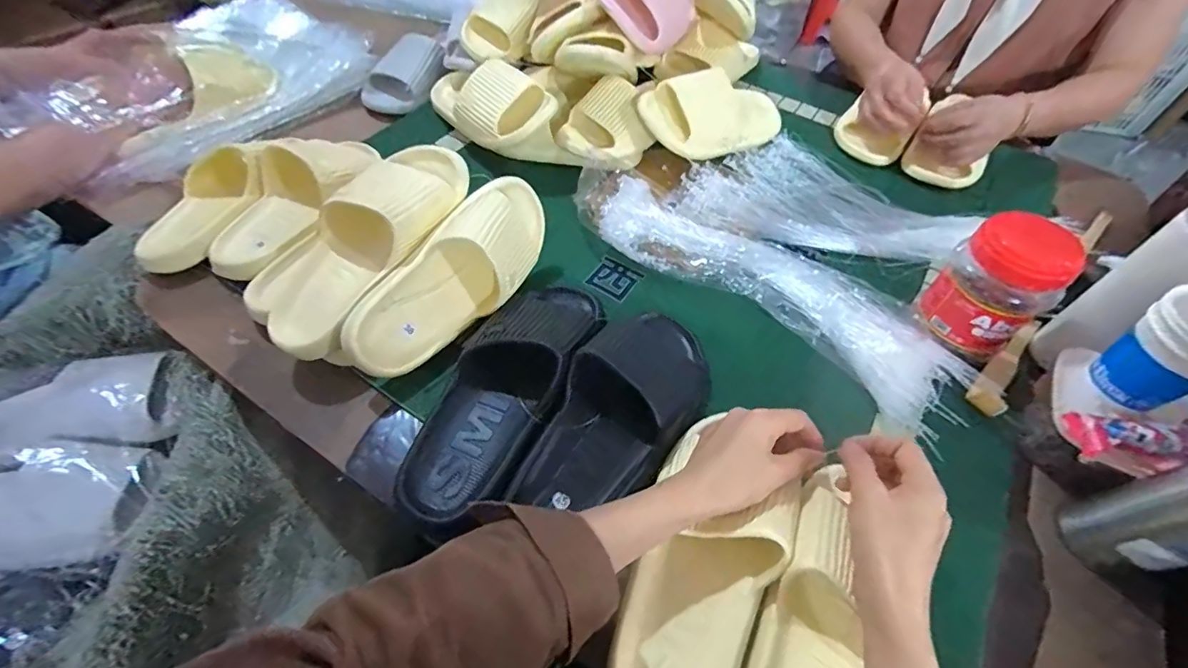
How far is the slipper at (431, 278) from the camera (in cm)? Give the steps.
Edge pixels: (360, 371), (539, 197)
Real size across the view: about 24.7 cm
Apparent size = sqrt((539 - 360)^2 + (371 - 197)^2) = 250 px
Focal length: about 510 px
Depth = focal length * real size / apparent size = 510 * 24.7 / 250 = 50.4 cm
